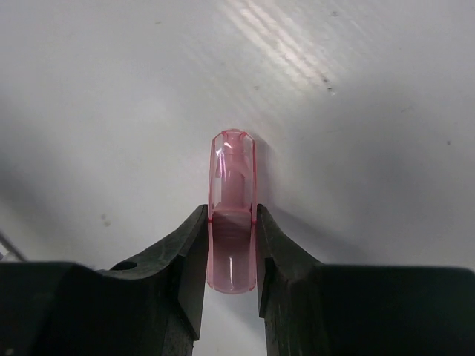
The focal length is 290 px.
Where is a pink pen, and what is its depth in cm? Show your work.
Position in the image: (233, 182)
Edges: (231, 293), (233, 129)
Size in the image = √((233 − 231)² + (293 − 129)²) = 164 px
Actual size ≈ 8.0 cm
Depth = focal length × actual size / size in the image = 290 × 8.0 / 164 = 14.1 cm
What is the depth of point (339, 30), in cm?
13.3
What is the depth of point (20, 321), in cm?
3.0
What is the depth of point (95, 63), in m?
0.17
